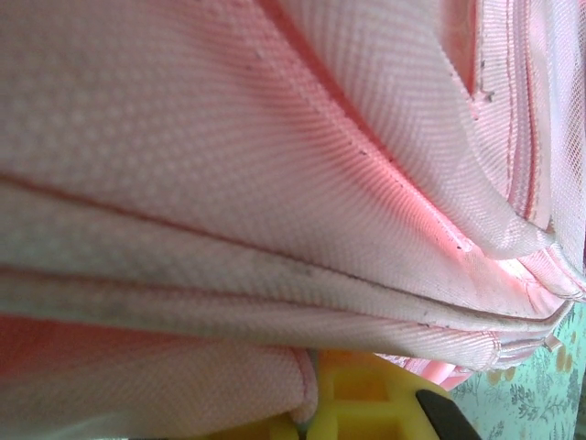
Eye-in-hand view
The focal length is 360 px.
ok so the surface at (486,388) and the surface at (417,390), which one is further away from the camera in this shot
the surface at (486,388)
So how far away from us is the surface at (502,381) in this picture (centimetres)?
38.6 cm
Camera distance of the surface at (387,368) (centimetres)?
7.1 cm
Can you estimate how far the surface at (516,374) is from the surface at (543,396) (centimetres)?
10.6 cm
